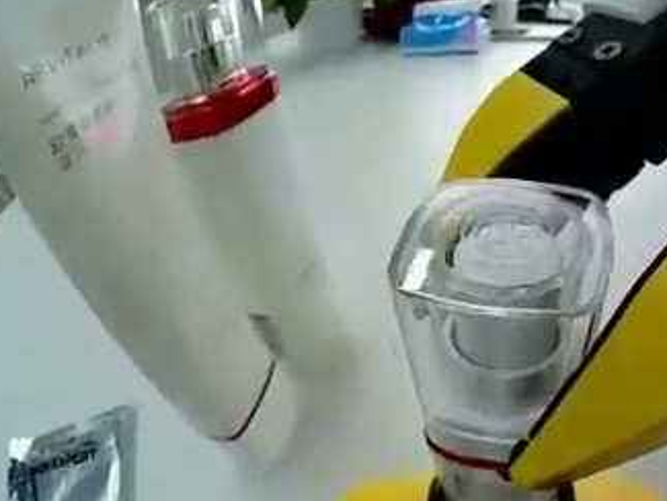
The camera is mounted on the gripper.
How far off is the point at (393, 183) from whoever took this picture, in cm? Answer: Roughly 32.3 cm
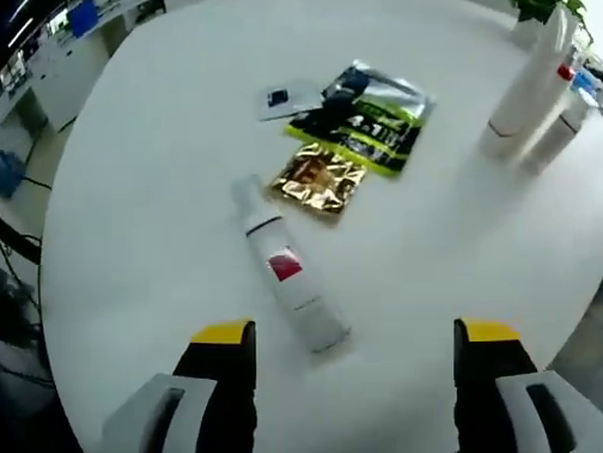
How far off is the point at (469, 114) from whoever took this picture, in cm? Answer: Roughly 23.8 cm
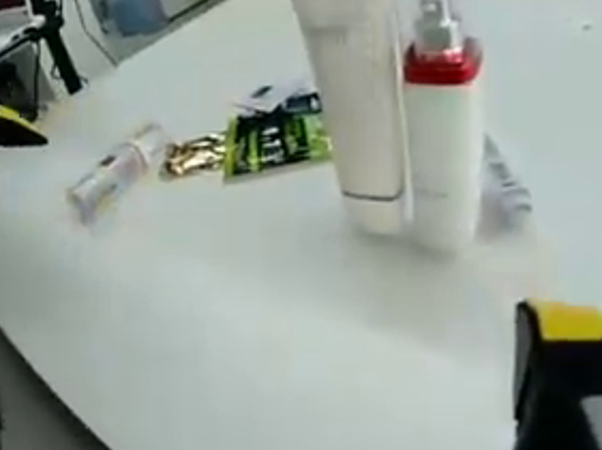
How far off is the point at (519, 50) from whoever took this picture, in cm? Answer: Roughly 43.4 cm
